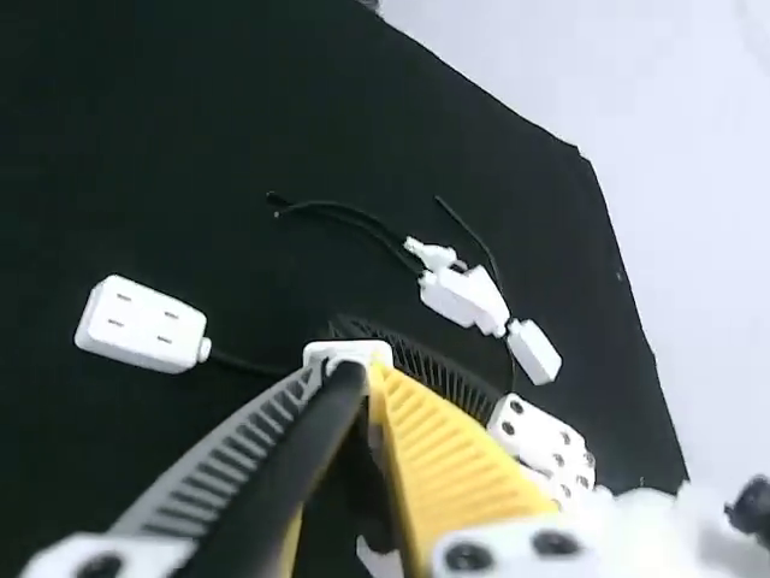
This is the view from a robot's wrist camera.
need width of the white outlet socket at column 138, row 326
Answer in millimeters. -> 35
Roughly how long would you say the white outlet socket at column 138, row 326 is, in millimeters? -> 57
Can you tell how far the white outlet socket at column 138, row 326 is from the camera, in millimeters? -> 243
